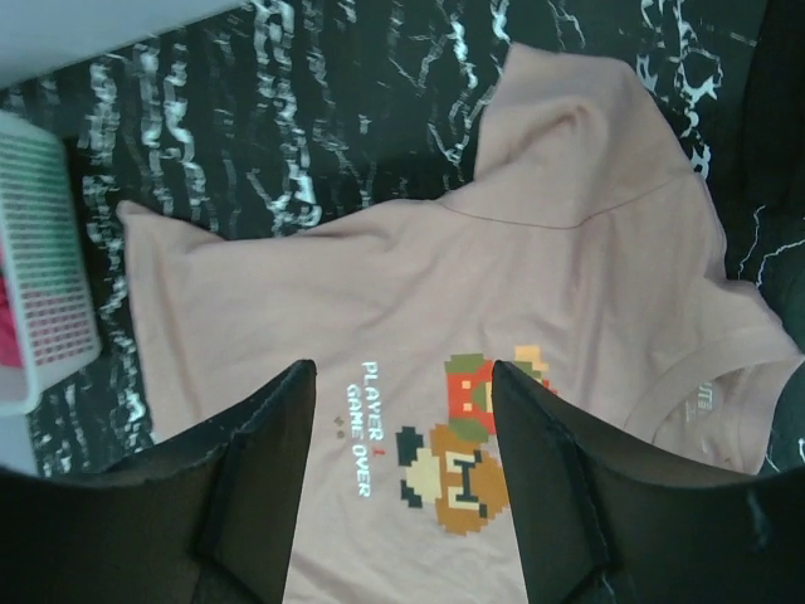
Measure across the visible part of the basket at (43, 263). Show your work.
Real size: about 29.1 cm
Edges: (50, 135), (50, 385)
Size in pixels = 385 - 135 = 250 px
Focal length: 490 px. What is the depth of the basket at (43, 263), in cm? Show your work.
Distance from the camera = focal length * real size / size in pixels = 490 * 29.1 / 250 = 57.0 cm
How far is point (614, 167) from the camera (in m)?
0.345
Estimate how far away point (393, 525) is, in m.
0.484
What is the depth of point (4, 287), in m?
0.550
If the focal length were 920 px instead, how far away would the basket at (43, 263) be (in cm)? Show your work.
Distance from the camera = focal length * real size / size in pixels = 920 * 29.1 / 250 = 107.1 cm
